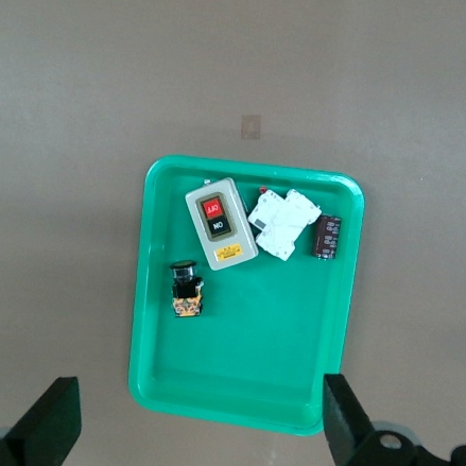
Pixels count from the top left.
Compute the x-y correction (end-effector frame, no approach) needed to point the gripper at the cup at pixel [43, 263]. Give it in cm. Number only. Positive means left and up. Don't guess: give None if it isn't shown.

None

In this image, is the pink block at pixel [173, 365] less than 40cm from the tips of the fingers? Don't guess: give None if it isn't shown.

None

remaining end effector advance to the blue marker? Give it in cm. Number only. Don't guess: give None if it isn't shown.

None

